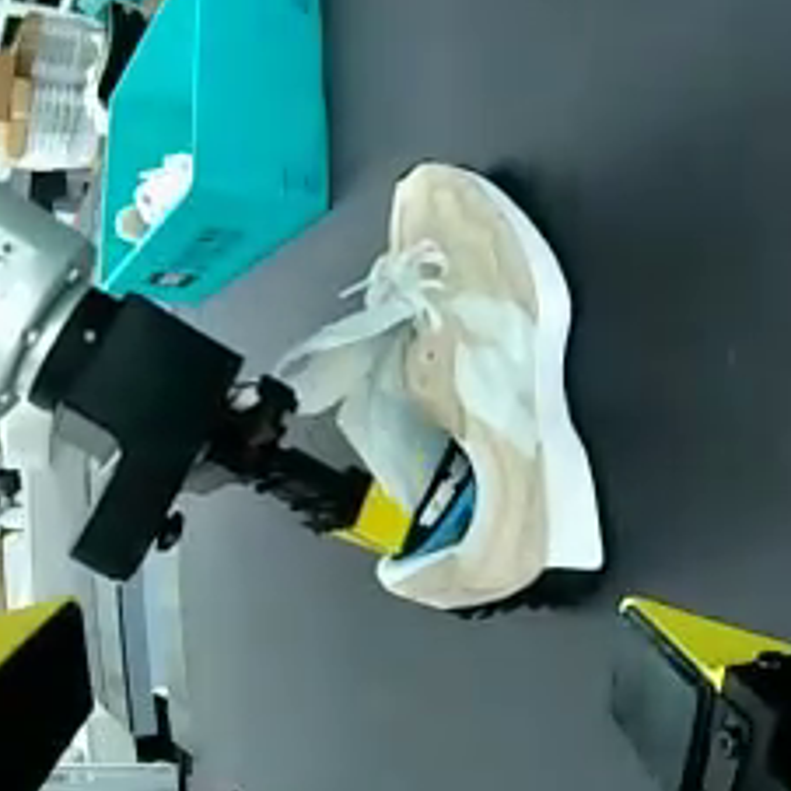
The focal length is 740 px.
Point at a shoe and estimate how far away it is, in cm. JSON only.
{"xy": [439, 376], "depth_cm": 38.6}
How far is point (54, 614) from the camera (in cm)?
9.5
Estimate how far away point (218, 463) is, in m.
0.318
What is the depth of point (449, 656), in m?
0.502
